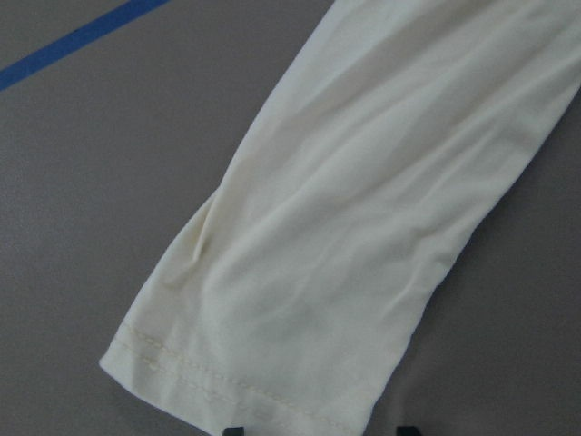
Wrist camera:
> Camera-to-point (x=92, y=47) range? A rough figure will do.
Somewhere near 192 millimeters.
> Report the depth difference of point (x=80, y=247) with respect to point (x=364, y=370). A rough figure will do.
About 24 millimeters.
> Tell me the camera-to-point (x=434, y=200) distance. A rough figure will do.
Somewhere near 160 millimeters.
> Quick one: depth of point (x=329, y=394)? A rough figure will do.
It's 153 millimeters away.
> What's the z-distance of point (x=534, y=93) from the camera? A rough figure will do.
Estimated at 162 millimeters.
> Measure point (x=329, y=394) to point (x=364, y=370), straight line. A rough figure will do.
Approximately 16 millimeters.
